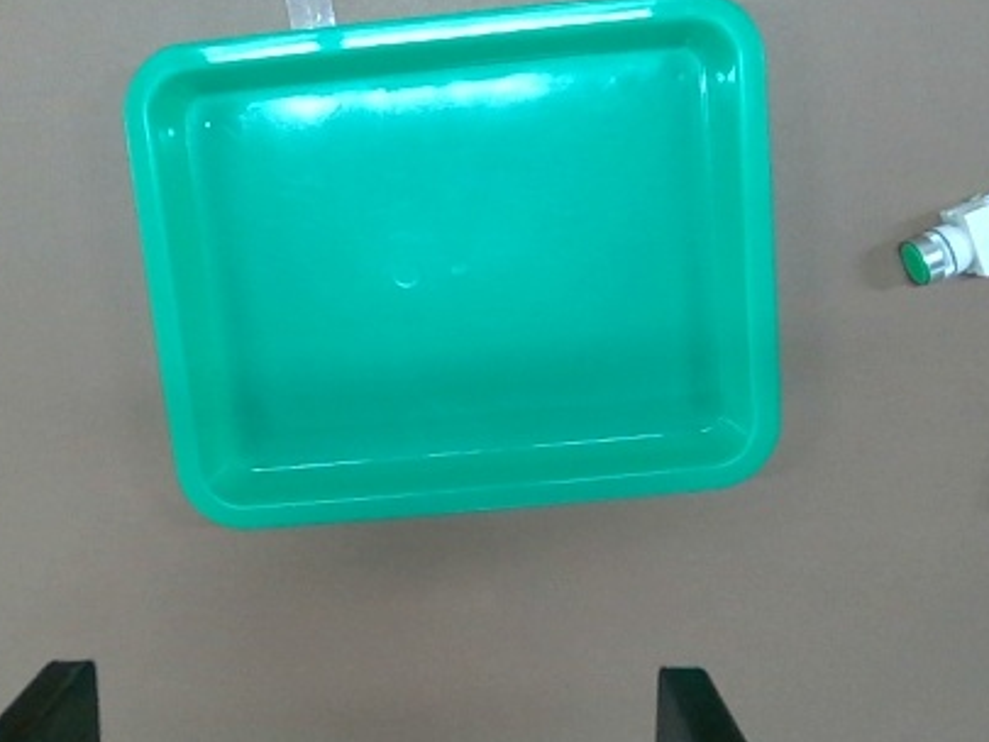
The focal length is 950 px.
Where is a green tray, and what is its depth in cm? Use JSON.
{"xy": [462, 250], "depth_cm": 52.7}
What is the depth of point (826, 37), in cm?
50.2
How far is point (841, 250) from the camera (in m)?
0.524
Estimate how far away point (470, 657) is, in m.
0.575
